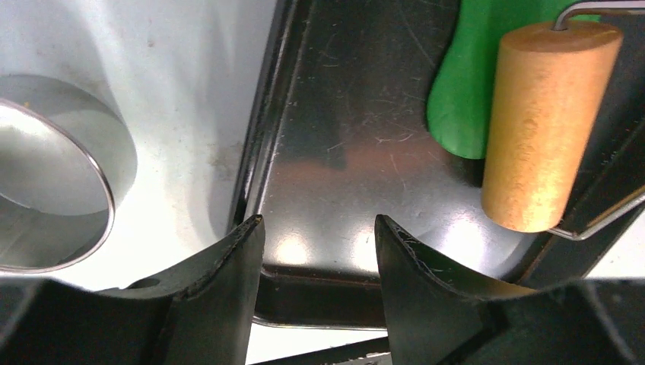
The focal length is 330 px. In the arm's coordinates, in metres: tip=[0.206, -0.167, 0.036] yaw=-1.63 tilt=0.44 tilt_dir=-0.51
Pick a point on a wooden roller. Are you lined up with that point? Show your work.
Wooden roller: at (554, 62)
Going straight down, the gripper lands at: (308, 189)
Gap right in the image ≈ 0.090 m
Gap up in the image ≈ 0.068 m
Image right, in the arm's axes = (cos(yaw), sin(yaw)) = (cos(-1.63), sin(-1.63)) = (-0.059, -0.998)
Image up, in the arm's axes = (-sin(yaw), cos(yaw)) = (0.998, -0.059)
Move = gap right × image right + gap up × image up = 0.090 × (-0.059, -0.998) + 0.068 × (0.998, -0.059) = (0.063, -0.094) m
Target = tip + move = (0.206, -0.167) + (0.063, -0.094) = (0.269, -0.261) m
Length of the move = √(0.063² + (-0.094)²) = 0.113 m
Lined up (within 0.02 m)? 0.113 ≥ 0.02, so no
